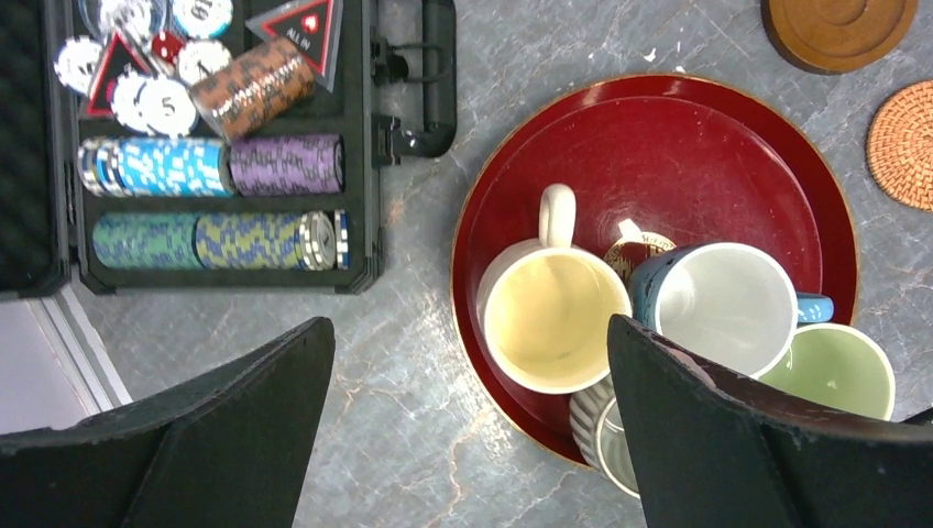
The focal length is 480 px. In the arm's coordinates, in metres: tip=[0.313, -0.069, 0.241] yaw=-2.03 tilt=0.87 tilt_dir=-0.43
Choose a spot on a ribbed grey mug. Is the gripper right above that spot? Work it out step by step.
Ribbed grey mug: at (597, 428)
Going straight down, the gripper lands at: (481, 289)
Error right in the picture ~ 0.074 m
Error up in the picture ~ -0.086 m
Picture right, in the arm's axes = (cos(yaw), sin(yaw)) = (cos(-2.03), sin(-2.03)) = (-0.443, -0.896)
Picture up, in the arm's axes = (-sin(yaw), cos(yaw)) = (0.896, -0.443)
Move = error right * picture right + error up * picture up = 0.074 * (-0.443, -0.896) + (-0.086) * (0.896, -0.443) = (-0.110, -0.028) m
Goal = tip + move = (0.313, -0.069) + (-0.110, -0.028) = (0.203, -0.097) m
Length of the move = sqrt((-0.110)**2 + (-0.028)**2) = 0.114 m
Lined up (within 0.02 m)? 0.114 >= 0.02, so no
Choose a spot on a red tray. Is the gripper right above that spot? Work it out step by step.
Red tray: at (678, 156)
Going straight down, the gripper lands at: (481, 289)
Error right in the picture ~ 0.153 m
Error up in the picture ~ 0.099 m
Picture right, in the arm's axes = (cos(yaw), sin(yaw)) = (cos(-2.03), sin(-2.03)) = (-0.443, -0.896)
Picture up, in the arm's axes = (-sin(yaw), cos(yaw)) = (0.896, -0.443)
Move = error right * picture right + error up * picture up = 0.153 * (-0.443, -0.896) + 0.099 * (0.896, -0.443) = (0.021, -0.181) m
Goal = tip + move = (0.313, -0.069) + (0.021, -0.181) = (0.334, -0.250) m
Length of the move = sqrt(0.021**2 + (-0.181)**2) = 0.182 m
Lined up (within 0.02 m)? 0.182 >= 0.02, so no
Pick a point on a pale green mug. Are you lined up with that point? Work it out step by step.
Pale green mug: at (834, 371)
Going straight down, the gripper lands at: (481, 289)
Error right in the picture ~ 0.237 m
Error up in the picture ~ -0.057 m
Picture right, in the arm's axes = (cos(yaw), sin(yaw)) = (cos(-2.03), sin(-2.03)) = (-0.443, -0.896)
Picture up, in the arm's axes = (-sin(yaw), cos(yaw)) = (0.896, -0.443)
Move = error right * picture right + error up * picture up = 0.237 * (-0.443, -0.896) + (-0.057) * (0.896, -0.443) = (-0.156, -0.187) m
Goal = tip + move = (0.313, -0.069) + (-0.156, -0.187) = (0.157, -0.256) m
Length of the move = sqrt((-0.156)**2 + (-0.187)**2) = 0.244 m
Lined up (within 0.02 m)? 0.244 >= 0.02, so no
